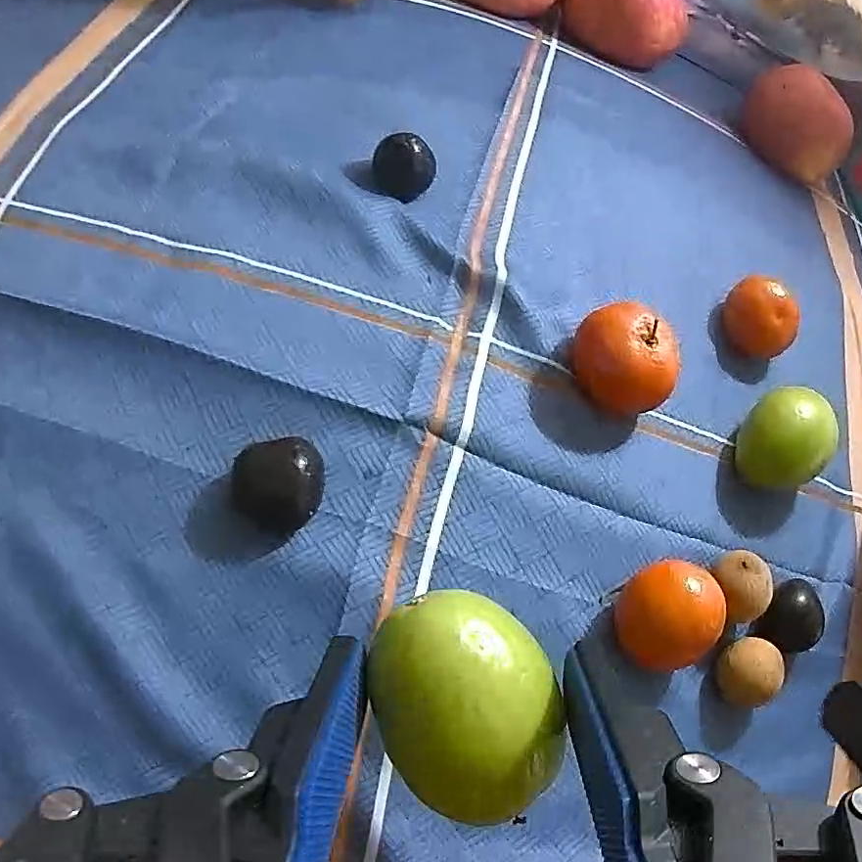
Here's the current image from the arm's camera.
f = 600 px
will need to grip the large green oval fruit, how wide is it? 0.036 m.
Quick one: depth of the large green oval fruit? 0.101 m.
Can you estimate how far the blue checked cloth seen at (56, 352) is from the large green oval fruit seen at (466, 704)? 0.168 m.
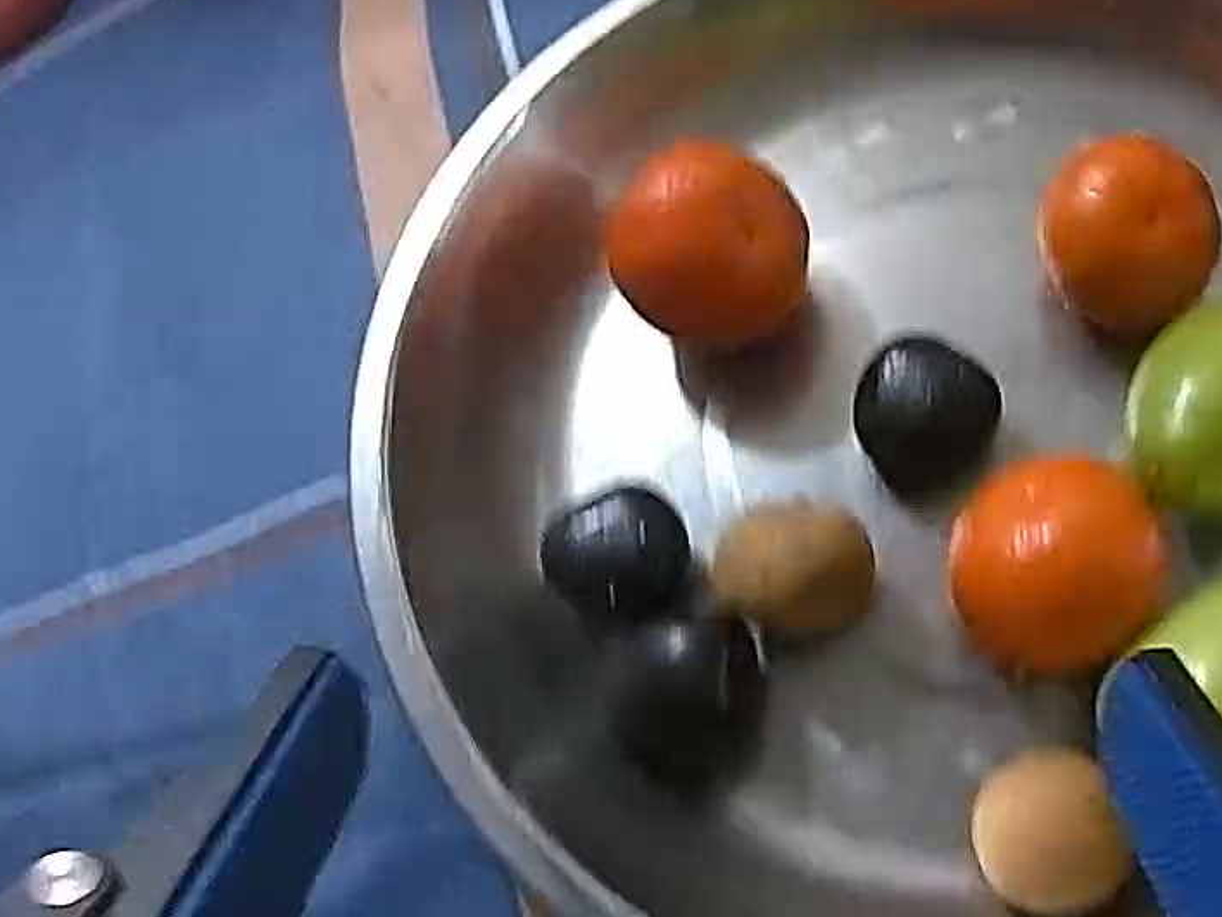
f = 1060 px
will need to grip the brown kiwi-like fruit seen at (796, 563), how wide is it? 0.028 m.
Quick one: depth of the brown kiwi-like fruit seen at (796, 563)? 0.176 m.
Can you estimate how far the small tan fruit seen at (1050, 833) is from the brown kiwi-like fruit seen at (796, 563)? 0.061 m.
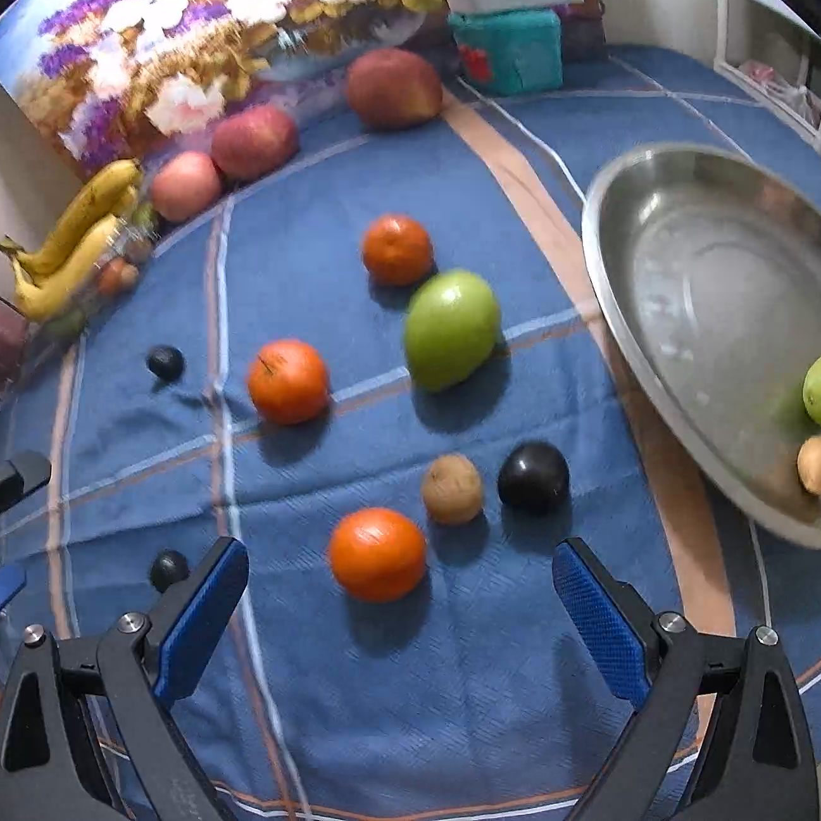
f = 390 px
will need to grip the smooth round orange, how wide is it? 0.036 m.
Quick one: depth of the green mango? 0.147 m.
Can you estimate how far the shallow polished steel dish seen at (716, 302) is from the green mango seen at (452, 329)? 0.148 m.
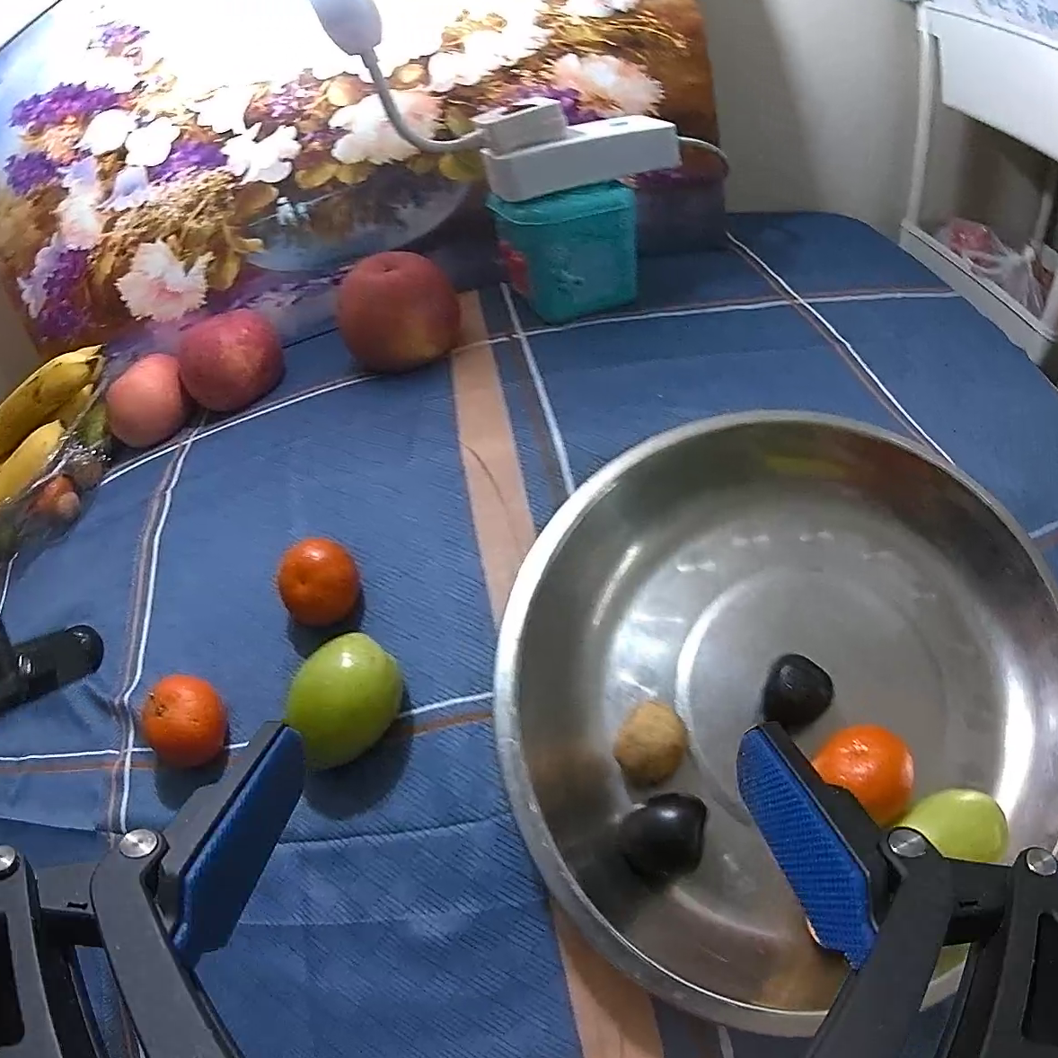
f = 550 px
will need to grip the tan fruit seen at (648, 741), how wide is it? 0.026 m.
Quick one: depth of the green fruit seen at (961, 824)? 0.114 m.
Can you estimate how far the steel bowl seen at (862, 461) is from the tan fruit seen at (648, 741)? 0.157 m.
